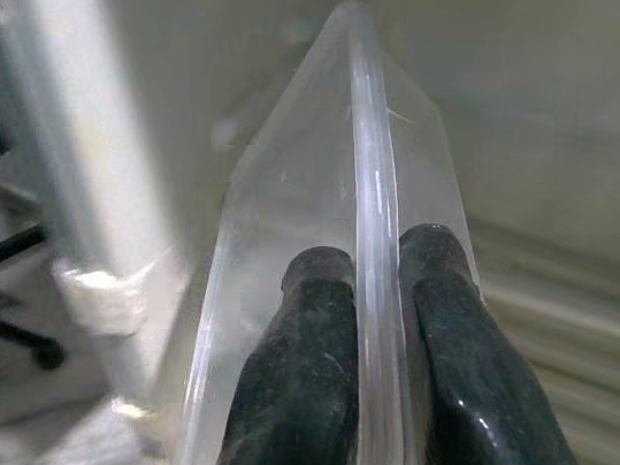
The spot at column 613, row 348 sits 16 inches from the camera.
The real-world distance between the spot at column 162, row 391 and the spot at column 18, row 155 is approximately 6 inches.
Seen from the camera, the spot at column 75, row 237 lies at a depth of 8 inches.
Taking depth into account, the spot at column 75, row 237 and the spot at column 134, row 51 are 3 inches apart.
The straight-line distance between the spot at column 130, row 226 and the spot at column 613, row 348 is 16 inches.
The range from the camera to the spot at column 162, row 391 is 11 inches.
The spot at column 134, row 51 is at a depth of 7 inches.
